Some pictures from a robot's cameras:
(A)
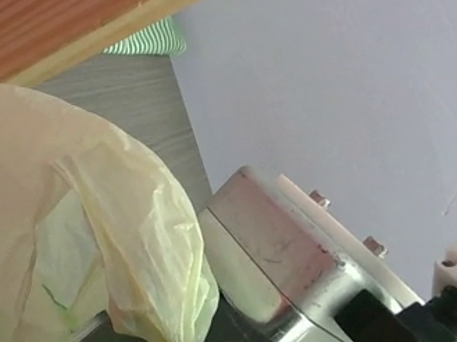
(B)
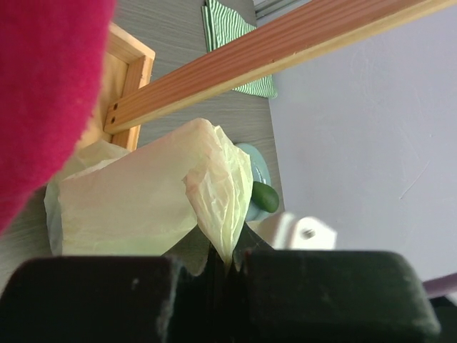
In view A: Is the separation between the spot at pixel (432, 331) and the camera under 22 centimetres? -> yes
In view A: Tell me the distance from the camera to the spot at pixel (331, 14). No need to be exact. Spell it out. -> seventy-five centimetres
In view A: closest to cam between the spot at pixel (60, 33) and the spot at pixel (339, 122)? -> the spot at pixel (60, 33)
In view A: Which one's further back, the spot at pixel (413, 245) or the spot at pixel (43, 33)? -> the spot at pixel (413, 245)
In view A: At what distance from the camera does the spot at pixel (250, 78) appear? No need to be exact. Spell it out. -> eighty-two centimetres
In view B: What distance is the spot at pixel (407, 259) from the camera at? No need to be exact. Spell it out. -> seventy-one centimetres
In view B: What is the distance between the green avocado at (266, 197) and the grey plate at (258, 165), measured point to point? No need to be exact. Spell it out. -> nine centimetres
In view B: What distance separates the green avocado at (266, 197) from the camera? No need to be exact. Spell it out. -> sixty-seven centimetres
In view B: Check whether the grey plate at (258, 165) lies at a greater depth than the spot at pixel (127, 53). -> yes
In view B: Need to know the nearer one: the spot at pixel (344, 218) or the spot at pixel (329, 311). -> the spot at pixel (329, 311)
